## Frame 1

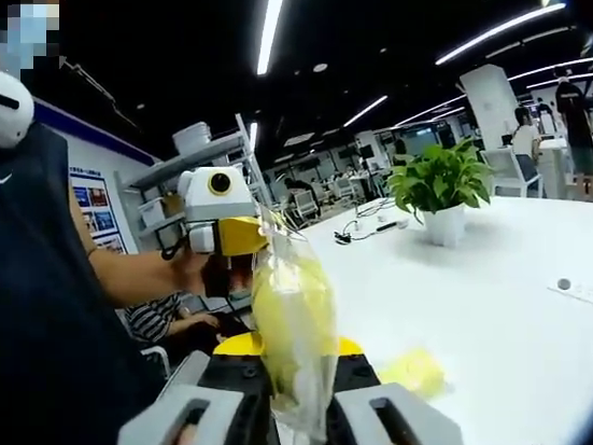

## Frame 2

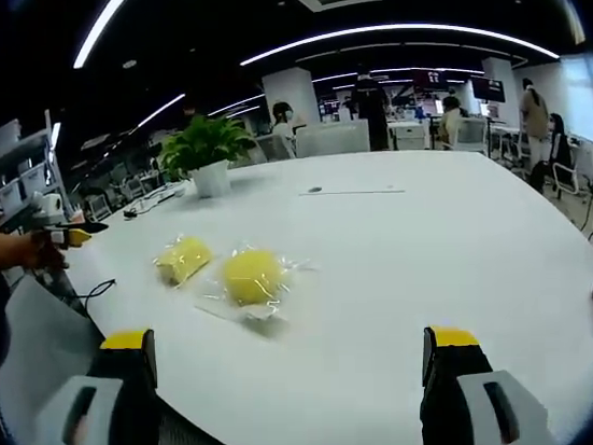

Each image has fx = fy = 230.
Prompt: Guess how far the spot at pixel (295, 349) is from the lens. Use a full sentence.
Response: The spot at pixel (295, 349) has a depth from the camera of 20.0 centimetres.

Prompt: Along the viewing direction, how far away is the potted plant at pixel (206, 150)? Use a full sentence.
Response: From the look of it, the potted plant at pixel (206, 150) is 76.7 centimetres from the camera.

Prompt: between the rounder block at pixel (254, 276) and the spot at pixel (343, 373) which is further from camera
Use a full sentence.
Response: Of the two, the rounder block at pixel (254, 276) and the spot at pixel (343, 373), the farther is the rounder block at pixel (254, 276).

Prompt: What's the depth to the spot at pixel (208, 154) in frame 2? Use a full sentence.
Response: The distance between the lens and the spot at pixel (208, 154) in frame 2 is 77.8 centimetres.

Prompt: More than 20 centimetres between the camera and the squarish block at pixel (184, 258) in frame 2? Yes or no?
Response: yes

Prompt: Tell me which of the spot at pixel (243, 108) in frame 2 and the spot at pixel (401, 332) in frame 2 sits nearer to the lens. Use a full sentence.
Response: Between the spot at pixel (243, 108) in frame 2 and the spot at pixel (401, 332) in frame 2, the one that comes first in depth is the spot at pixel (401, 332) in frame 2.

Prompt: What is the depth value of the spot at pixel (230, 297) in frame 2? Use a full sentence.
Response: The camera's distance to the spot at pixel (230, 297) in frame 2 comes out to 29.2 centimetres.

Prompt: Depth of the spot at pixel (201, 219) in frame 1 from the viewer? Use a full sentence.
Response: Along the camera's viewing axis, the spot at pixel (201, 219) in frame 1 is 21.8 centimetres out.

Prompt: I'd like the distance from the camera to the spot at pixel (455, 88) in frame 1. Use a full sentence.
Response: The camera's distance to the spot at pixel (455, 88) in frame 1 comes out to 361.6 centimetres.

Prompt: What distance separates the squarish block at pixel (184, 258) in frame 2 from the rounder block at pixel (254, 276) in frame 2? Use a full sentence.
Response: distance from the squarish block at pixel (184, 258) in frame 2 to the rounder block at pixel (254, 276) in frame 2 is roughly 16.7 centimetres

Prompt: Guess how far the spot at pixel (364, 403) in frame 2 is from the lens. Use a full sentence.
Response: From where the picture was taken, the spot at pixel (364, 403) in frame 2 is about 13.3 centimetres away.

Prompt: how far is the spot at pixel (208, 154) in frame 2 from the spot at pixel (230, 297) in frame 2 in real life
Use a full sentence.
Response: The distance from the spot at pixel (230, 297) in frame 2 to the spot at pixel (208, 154) in frame 2 is 65.0 centimetres.

